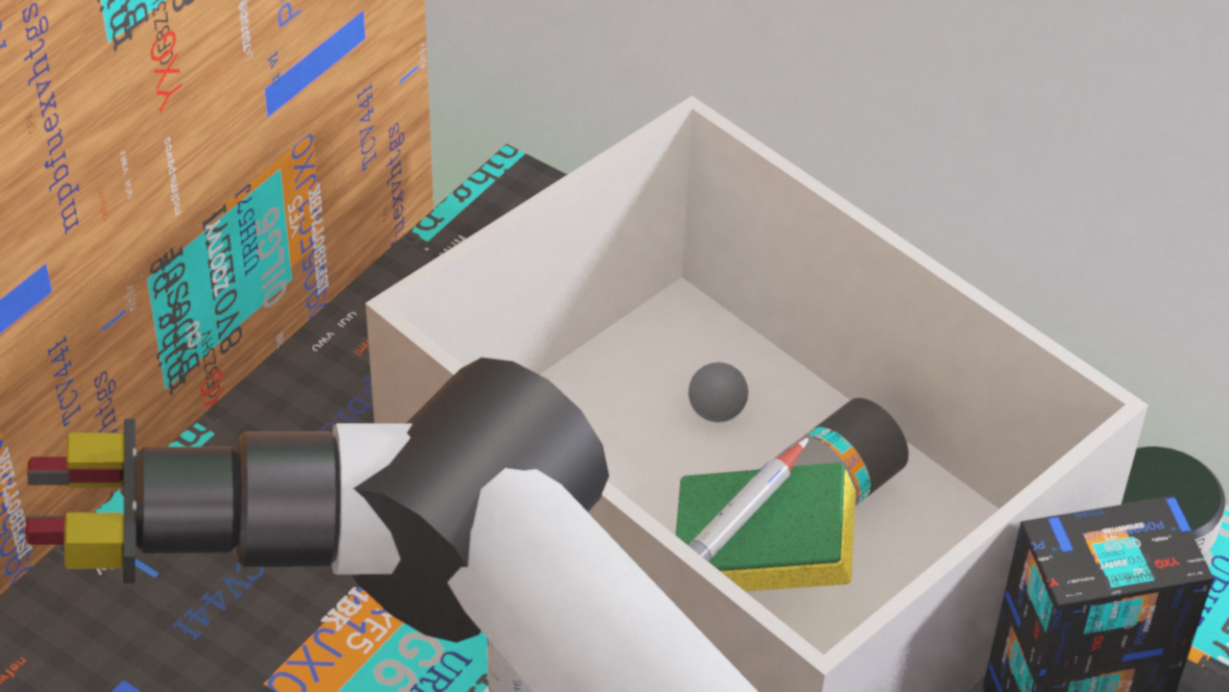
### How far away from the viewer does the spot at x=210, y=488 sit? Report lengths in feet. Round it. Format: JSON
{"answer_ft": 4}

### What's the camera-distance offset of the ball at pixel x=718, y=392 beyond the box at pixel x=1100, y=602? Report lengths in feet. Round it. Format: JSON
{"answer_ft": 1}

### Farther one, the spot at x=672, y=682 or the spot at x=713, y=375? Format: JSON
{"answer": "spot at x=713, y=375"}

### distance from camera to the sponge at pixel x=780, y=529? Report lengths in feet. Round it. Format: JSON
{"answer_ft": 5}

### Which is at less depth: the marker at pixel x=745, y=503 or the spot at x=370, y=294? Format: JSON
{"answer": "marker at pixel x=745, y=503"}

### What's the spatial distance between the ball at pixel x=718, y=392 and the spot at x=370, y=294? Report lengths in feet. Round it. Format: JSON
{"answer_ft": 1}

